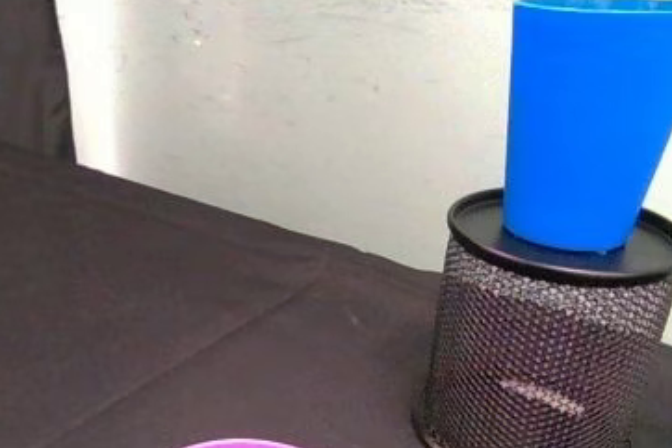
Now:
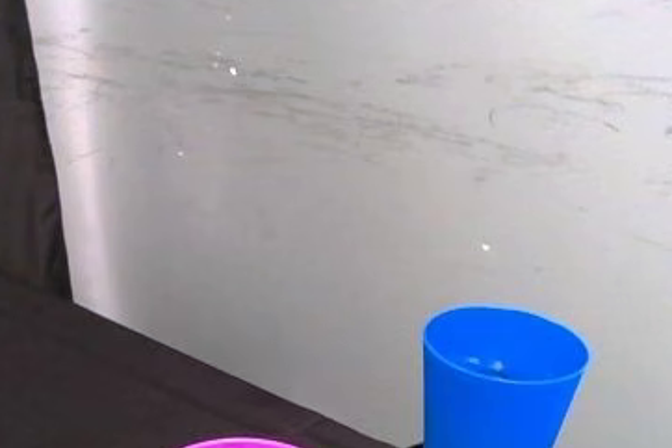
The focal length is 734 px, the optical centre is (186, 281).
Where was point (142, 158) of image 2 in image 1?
[156, 52]
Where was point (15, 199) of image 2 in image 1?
[23, 93]
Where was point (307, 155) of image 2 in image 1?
[334, 28]
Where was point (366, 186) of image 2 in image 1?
[398, 57]
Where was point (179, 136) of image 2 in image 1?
[196, 23]
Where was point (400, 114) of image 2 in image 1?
out of view
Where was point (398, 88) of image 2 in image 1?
out of view
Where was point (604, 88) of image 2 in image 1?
out of view
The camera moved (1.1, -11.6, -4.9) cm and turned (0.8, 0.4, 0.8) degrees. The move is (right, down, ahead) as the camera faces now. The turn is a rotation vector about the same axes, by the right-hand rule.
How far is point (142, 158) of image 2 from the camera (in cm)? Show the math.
In image 1: (156, 52)
Lens distortion: small
With the camera's turn undone = (156, 52) rotated by (-0.8, -0.4, -0.8) degrees = (148, 64)
Shift in y = 64 - 158 = -94 px
Pixels from centre = 64 - 281 = -217 px
Depth = (focal length * move down - pixels from centre * move ahead) / shift = (734 * (-11.6) - (-217) * (-4.9)) / (-94) = (-8514.4 - 1063.3) / (-94) = -9577.7 / (-94) = 101.9 cm
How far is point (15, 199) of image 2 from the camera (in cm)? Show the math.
In image 1: (23, 93)
Lens distortion: small
With the camera's turn undone = (23, 93) rotated by (-0.8, -0.4, -0.8) degrees = (16, 106)
Shift in y = 106 - 199 = -93 px
Pixels from centre = 106 - 281 = -175 px
Depth = (focal length * move down - pixels from centre * move ahead) / shift = (734 * (-11.6) - (-175) * (-4.9)) / (-93) = (-8514.4 - 857.5) / (-93) = -9371.9 / (-93) = 100.8 cm
